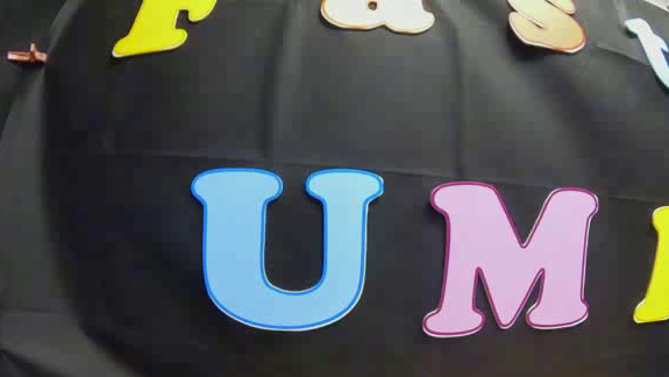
**Question:** Could you tell me how far apart the spot at (173, 341) and the spot at (294, 41) really are? Give it in metres. Answer in a sentence.
**Answer:** It comes to 0.69 m.

**Question:** What's the camera depth reading for the spot at (294, 41)? Give it in metres. Answer in a sentence.
**Answer:** I'd say 0.68 m.

**Question:** Depth estimate for the spot at (531, 129), please. Give it in metres. Tell me briefly.
**Answer:** 0.64 m, roughly.

**Question:** Depth to the spot at (84, 149), please. Give it in metres. Tell me briefly.
**Answer:** Approximately 0.64 m.

**Question:** How far from the camera would you say the spot at (206, 290) is? Give it in metres. Tell me briefly.
**Answer:** About 0.60 m from the camera.

